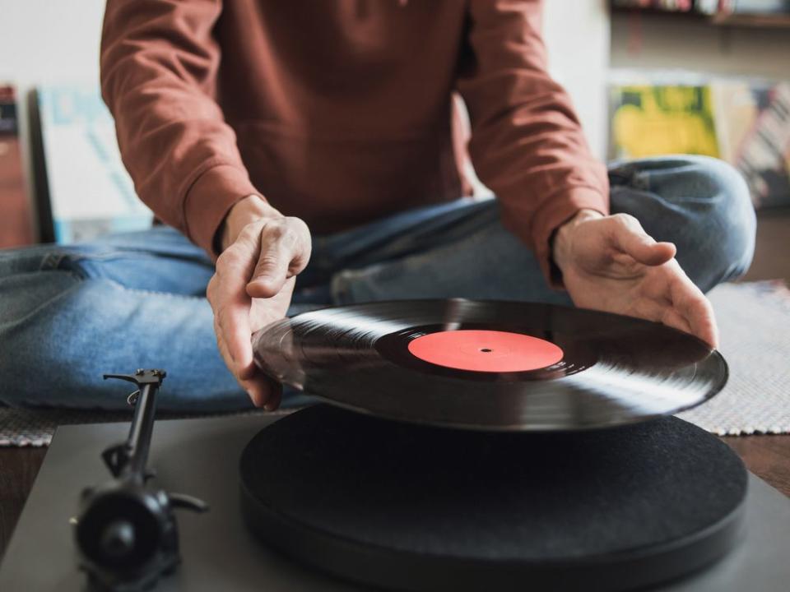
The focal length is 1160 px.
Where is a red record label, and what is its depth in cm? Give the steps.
Location: (485, 351)
Edges: (408, 346), (563, 354)
Size in pixels = √((563 - 408)² + (354 - 346)²) = 155 px
Physical size ≈ 10.2 cm
Distance from the camera = focal length · physical size / size in pixels = 1160 · 10.2 / 155 = 76.3 cm
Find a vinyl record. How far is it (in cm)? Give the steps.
Location: (490, 365)
Edges: (256, 352), (727, 375)
Size in pixels = √((727 - 256)² + (375 - 352)²) = 472 px
Physical size ≈ 29.3 cm
Distance from the camera = focal length · physical size / size in pixels = 1160 · 29.3 / 472 = 72.0 cm
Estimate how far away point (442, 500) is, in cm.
63.9
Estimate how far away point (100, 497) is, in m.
0.579
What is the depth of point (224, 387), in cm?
109.2
